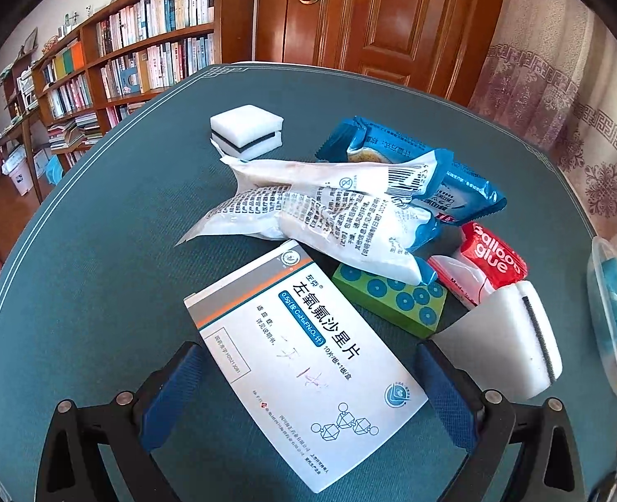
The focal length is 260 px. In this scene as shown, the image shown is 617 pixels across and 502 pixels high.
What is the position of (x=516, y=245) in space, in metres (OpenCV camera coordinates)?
(0.187, -0.009, 0.173)

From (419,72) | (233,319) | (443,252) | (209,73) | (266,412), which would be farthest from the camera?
(419,72)

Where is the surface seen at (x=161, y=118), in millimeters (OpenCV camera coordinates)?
(-189, -175, 257)

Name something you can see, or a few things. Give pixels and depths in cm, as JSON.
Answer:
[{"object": "pill box", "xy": [304, 363], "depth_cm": 9.4}, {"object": "sponge", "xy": [511, 334], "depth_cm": 6.6}]

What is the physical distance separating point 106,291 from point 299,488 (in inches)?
6.17

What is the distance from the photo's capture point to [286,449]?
74 millimetres

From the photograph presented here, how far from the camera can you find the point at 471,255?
130mm

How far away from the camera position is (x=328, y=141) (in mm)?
144

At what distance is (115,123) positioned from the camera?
3.054ft

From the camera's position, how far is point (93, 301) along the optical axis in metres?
0.118

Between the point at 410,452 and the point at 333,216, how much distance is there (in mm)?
118

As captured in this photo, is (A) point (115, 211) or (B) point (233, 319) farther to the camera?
(A) point (115, 211)

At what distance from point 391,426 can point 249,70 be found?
511 millimetres

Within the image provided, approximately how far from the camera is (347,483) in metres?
0.078

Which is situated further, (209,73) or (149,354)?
(209,73)

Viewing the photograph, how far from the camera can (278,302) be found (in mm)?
108

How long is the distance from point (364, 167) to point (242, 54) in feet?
3.234

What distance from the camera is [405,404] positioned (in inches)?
3.37
